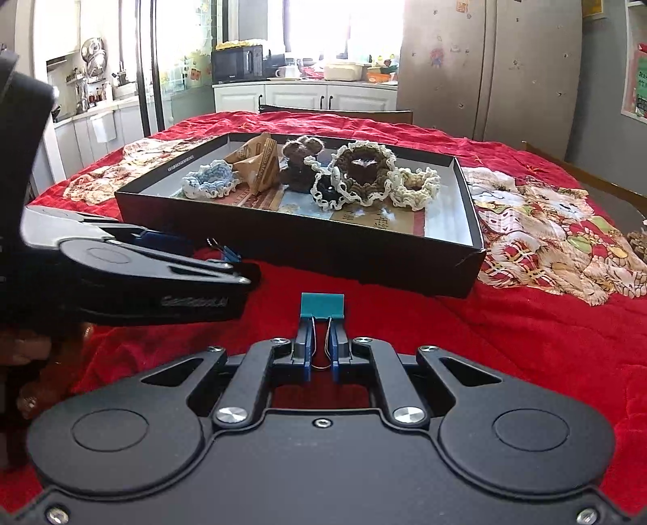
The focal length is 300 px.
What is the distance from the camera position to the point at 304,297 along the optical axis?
0.581 ft

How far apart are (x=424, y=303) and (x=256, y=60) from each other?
210.9 centimetres

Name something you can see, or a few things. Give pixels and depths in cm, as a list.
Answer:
- teal binder clip (322, 305): 17.0 cm
- black tray (283, 246): 20.8 cm

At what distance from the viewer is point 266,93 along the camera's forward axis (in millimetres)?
1821

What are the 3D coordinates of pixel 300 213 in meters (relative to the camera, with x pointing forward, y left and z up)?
(0.272, 0.020, 0.038)

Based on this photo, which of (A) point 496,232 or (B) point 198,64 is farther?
(B) point 198,64

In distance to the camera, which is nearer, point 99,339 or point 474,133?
point 99,339

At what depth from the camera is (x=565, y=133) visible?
1.018 meters

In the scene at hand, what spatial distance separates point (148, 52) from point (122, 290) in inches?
82.60

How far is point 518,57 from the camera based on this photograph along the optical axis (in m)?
0.930

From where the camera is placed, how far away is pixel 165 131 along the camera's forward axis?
62.3cm

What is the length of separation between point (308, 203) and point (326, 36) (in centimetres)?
228.1

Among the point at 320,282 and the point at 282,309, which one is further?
the point at 320,282

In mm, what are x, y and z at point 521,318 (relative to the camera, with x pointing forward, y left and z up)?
(169, -136, -44)

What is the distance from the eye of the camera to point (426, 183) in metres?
0.285

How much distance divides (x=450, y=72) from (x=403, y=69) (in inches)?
8.79

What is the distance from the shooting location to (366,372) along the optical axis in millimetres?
92

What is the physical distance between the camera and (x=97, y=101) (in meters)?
2.545
